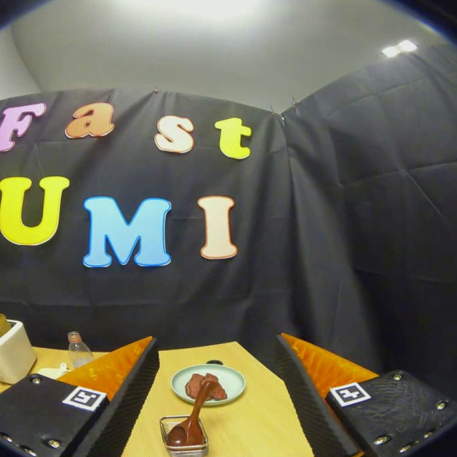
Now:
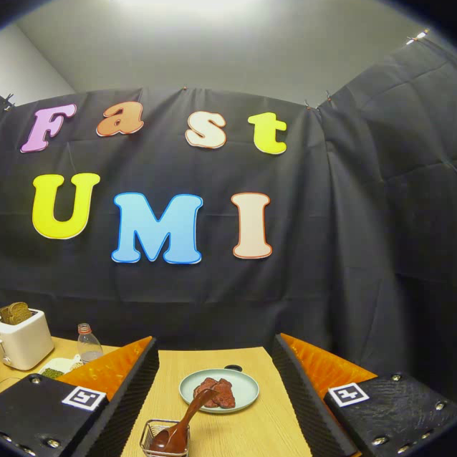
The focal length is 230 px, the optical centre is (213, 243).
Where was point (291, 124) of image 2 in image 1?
[255, 130]
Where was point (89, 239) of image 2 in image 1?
[59, 244]
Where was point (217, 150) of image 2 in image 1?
[185, 154]
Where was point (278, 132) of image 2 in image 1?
[243, 138]
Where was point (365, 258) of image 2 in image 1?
[325, 256]
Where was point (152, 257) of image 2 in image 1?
[123, 261]
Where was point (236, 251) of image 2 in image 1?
[204, 252]
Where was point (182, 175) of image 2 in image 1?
[151, 179]
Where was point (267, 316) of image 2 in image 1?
[236, 312]
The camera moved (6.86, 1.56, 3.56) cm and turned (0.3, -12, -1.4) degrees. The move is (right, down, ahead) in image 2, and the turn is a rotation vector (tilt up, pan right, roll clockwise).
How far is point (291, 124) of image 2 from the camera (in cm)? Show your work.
In image 1: (255, 130)
Lens distortion: too large to triangulate
Estimated depth ≈ 103.8 cm
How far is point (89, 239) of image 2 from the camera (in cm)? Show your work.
In image 1: (59, 244)
Lens distortion: too large to triangulate
Estimated depth ≈ 86.0 cm
